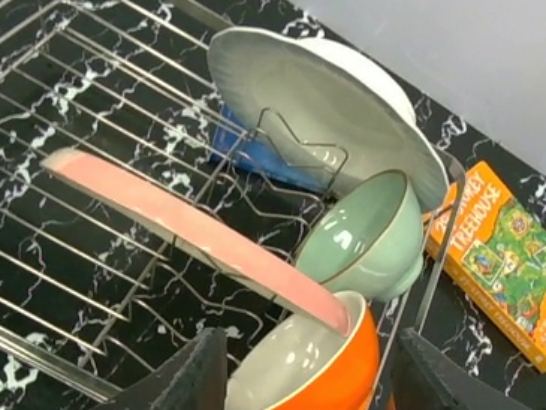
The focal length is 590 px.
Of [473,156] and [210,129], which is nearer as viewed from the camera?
[210,129]

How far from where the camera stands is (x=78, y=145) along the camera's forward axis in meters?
0.53

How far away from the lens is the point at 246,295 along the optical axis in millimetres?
491

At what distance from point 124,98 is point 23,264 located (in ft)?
0.65

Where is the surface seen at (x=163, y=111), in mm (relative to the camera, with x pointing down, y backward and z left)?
(-88, -581, 104)

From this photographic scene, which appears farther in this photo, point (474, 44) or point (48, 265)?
point (474, 44)

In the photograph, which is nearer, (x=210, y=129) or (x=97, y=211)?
(x=97, y=211)

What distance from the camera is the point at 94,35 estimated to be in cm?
61.1

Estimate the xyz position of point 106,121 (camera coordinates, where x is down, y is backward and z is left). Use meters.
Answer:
(-0.074, -0.553, 0.150)

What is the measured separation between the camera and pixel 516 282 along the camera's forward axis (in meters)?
0.56

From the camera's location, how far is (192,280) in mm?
486

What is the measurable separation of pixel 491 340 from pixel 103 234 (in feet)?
1.20

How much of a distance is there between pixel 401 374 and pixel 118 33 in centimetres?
56.4

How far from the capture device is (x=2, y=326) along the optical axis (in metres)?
0.42

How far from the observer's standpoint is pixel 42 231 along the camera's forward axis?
47.2 cm

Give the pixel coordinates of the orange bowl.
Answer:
[304, 382]

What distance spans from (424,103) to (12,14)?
0.45 metres

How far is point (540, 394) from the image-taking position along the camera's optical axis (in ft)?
1.71
